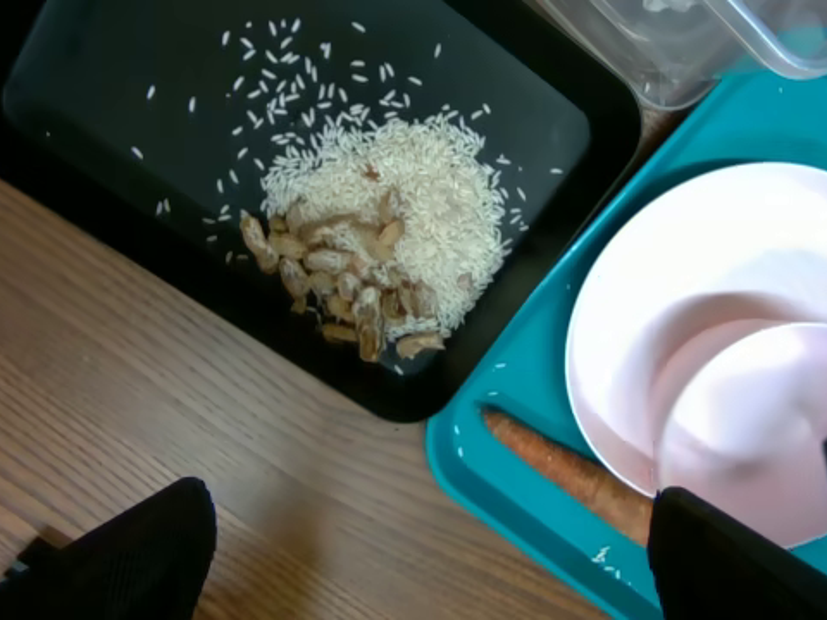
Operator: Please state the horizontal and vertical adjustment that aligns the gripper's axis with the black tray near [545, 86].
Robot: 0.054 meters right and 0.051 meters up
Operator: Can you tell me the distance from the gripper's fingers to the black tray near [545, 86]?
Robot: 0.232 meters
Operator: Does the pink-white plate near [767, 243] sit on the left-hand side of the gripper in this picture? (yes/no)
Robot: No
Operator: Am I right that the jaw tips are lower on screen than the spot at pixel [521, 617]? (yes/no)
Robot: No
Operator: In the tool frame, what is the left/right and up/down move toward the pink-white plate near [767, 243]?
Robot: 0.171 meters right and 0.022 meters down
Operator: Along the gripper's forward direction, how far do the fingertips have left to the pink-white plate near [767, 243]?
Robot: 0.201 meters
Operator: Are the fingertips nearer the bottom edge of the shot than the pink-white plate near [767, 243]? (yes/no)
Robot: Yes
